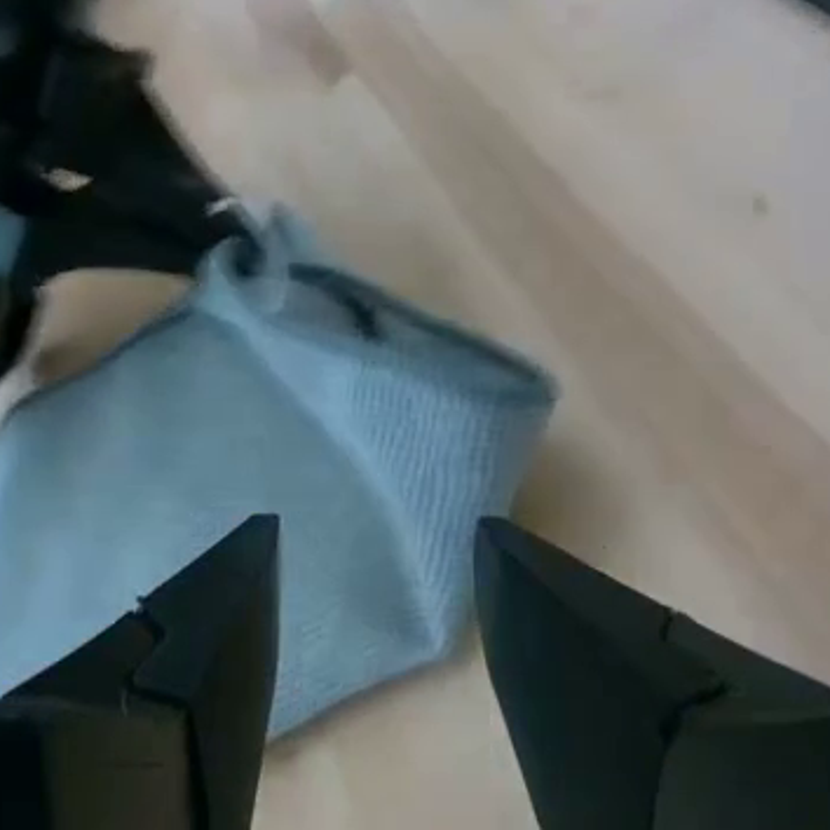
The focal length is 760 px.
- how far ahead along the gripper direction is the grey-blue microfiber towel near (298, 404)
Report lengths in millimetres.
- About 91 mm
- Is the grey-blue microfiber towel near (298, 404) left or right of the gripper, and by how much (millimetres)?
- Left by 13 mm
